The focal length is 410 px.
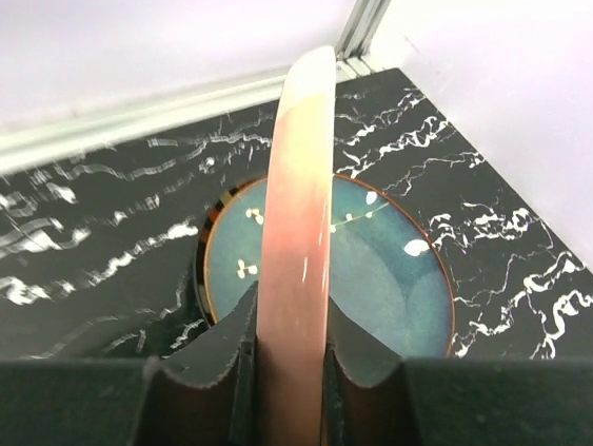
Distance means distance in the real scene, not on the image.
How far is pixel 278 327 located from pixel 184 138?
0.356m

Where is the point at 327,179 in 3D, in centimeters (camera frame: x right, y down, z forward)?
(0.7, -1.0, 10.1)

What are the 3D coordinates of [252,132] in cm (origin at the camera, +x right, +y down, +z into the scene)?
(-4.8, -9.7, 44.5)

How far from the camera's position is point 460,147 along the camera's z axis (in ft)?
1.794

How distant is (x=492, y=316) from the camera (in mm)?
411

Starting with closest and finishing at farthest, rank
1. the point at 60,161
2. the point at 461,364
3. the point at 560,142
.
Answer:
1. the point at 461,364
2. the point at 60,161
3. the point at 560,142

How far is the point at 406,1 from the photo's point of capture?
1.824 ft

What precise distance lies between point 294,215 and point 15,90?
41.1 centimetres

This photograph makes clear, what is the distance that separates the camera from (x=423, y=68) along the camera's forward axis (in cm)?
57.3

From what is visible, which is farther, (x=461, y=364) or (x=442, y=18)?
(x=442, y=18)

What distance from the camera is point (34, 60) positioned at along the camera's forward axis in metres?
0.375

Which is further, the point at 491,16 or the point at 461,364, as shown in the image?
the point at 491,16

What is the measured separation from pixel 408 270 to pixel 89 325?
26.6 cm

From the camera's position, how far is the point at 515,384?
0.106 ft

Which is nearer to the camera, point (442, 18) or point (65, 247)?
point (65, 247)

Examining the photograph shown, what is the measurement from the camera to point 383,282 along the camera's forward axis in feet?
1.206

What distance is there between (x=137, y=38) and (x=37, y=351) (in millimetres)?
312

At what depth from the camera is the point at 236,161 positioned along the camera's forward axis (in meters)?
0.417

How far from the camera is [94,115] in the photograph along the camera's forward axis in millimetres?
422

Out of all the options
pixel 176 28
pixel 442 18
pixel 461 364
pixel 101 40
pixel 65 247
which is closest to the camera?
pixel 461 364

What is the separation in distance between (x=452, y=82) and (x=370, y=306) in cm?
35.1

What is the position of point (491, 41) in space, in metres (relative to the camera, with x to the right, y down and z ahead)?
(0.229, -0.212, 0.490)

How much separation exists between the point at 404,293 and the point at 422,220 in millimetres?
118
